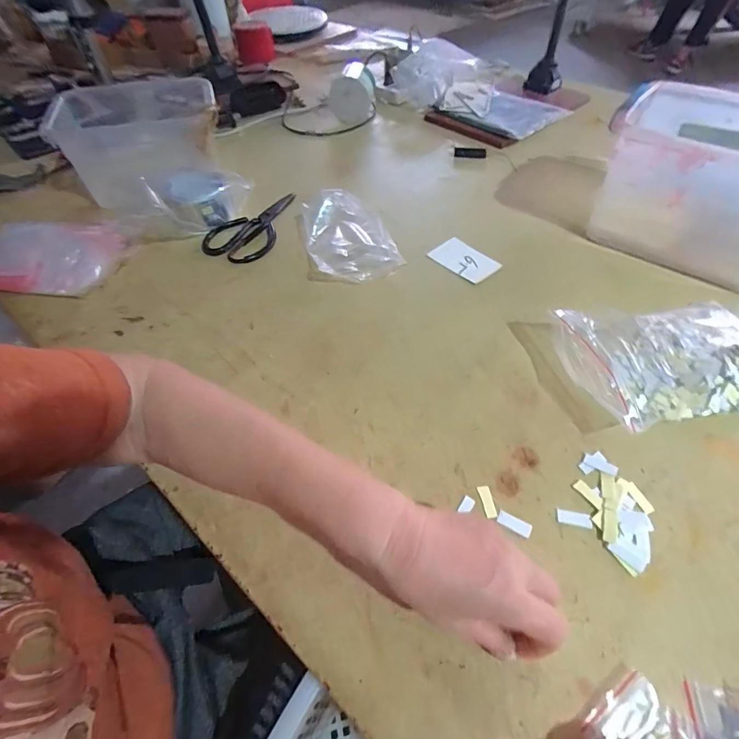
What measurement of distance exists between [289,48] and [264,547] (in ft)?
4.403

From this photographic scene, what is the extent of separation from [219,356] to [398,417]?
0.217 m

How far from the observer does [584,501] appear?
0.368 m

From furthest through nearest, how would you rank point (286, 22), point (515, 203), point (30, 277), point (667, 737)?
1. point (286, 22)
2. point (515, 203)
3. point (30, 277)
4. point (667, 737)

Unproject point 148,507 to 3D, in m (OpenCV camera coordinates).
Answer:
(-0.301, 0.187, 0.560)

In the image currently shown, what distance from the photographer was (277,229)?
639 mm

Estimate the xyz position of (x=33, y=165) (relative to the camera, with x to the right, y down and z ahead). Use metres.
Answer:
(-0.566, -0.343, 0.693)

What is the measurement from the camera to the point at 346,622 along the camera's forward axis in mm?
311

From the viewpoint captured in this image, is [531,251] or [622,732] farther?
[531,251]

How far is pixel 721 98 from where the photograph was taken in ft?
1.758

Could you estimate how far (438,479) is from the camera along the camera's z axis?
1.273ft

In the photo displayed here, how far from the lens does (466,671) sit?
0.972ft

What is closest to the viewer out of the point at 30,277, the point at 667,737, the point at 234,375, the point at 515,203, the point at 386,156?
the point at 667,737

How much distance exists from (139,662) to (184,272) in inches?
17.73

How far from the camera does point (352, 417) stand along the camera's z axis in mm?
428

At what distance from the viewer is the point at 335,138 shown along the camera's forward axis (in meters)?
0.849

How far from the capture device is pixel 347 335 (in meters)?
0.484

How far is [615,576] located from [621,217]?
0.486 m

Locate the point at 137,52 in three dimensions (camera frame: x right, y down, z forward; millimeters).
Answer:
(-524, -718, 931)

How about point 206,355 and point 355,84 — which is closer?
point 206,355

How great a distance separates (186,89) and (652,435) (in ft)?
2.866

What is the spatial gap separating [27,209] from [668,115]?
96.0 cm
